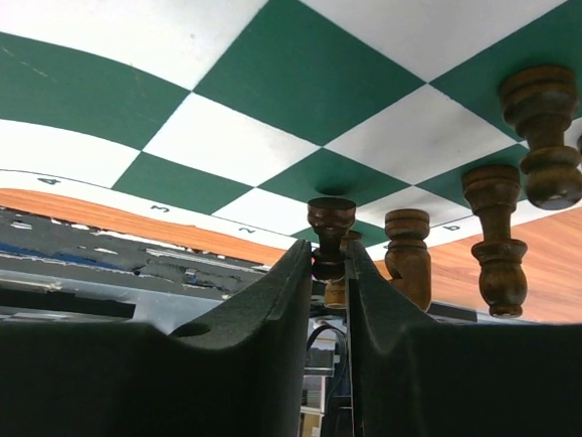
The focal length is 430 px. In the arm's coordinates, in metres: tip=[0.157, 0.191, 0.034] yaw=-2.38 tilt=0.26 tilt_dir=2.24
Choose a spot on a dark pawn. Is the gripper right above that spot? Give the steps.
Dark pawn: pixel (332, 220)
Spot straight below the gripper: (330, 203)
Gap right in the image ≈ 0.002 m
Gap up in the image ≈ 0.012 m (measured in the arm's xy plane; from this camera angle, the point appears below the landing spot)
Image right, in the arm's axes = (cos(yaw), sin(yaw)) = (cos(-2.38), sin(-2.38)) = (-0.724, -0.690)
Image up, in the arm's axes = (-sin(yaw), cos(yaw)) = (0.690, -0.724)
Move = gap right × image right + gap up × image up = 0.002 × (-0.724, -0.690) + 0.012 × (0.690, -0.724) = (0.007, -0.010) m
New position = tip + move = (0.157, 0.191) + (0.007, -0.010) = (0.164, 0.181) m
Length of the move = √(0.007² + (-0.010)²) = 0.012 m
Lined up (within 0.02 m)? 0.012 < 0.02, so yes
